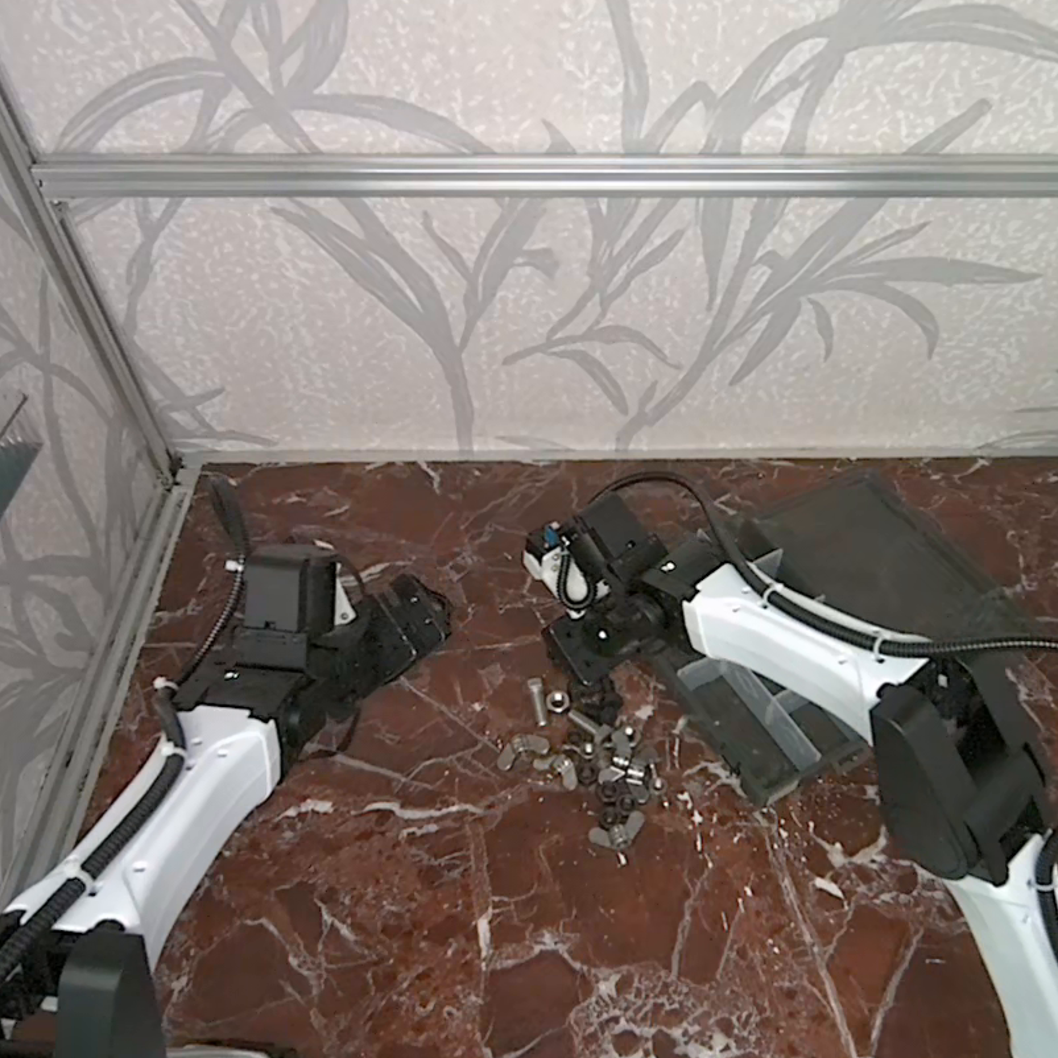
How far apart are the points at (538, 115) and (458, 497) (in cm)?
45.8
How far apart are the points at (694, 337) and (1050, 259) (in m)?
0.400
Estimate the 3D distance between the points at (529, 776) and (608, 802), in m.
0.085
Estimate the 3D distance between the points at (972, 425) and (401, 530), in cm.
74.4
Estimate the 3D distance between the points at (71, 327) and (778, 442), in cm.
85.4
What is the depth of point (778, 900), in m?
0.883
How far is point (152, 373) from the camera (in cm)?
117.1
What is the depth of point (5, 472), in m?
0.752
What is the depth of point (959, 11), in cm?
87.0
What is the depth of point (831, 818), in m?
0.935
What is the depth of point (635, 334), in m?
1.145
